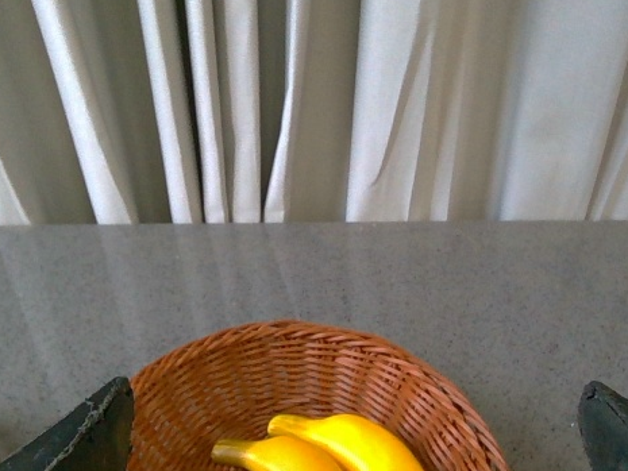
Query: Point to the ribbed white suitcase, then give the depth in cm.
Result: not in view
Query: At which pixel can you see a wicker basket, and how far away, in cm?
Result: [284, 339], 36.0 cm
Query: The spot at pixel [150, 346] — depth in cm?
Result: roughly 44.8 cm
